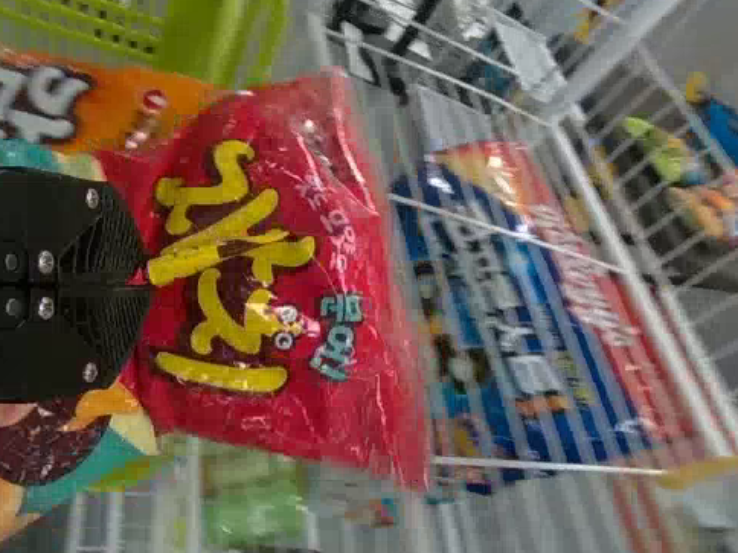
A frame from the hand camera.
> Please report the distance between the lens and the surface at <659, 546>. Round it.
Approx. 13 inches
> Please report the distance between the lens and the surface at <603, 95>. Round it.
Approx. 55 inches
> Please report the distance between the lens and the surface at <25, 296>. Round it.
Approx. 5 inches
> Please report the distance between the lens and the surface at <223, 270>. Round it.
Approx. 7 inches
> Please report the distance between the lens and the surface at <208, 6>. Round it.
Approx. 14 inches
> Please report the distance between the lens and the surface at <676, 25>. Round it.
Approx. 65 inches
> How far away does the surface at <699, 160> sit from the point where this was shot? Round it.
Approx. 48 inches
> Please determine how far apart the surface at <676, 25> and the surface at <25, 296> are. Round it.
Approx. 75 inches
